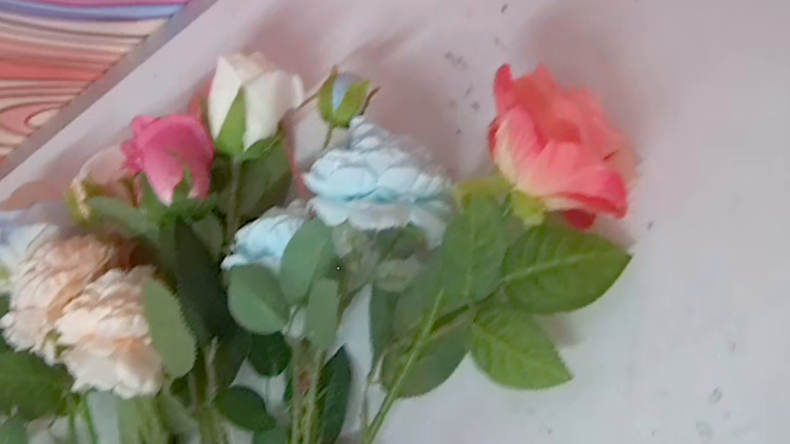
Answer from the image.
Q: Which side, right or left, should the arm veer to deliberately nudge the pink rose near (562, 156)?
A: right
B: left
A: A
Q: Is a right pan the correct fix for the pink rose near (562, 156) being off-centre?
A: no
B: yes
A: B
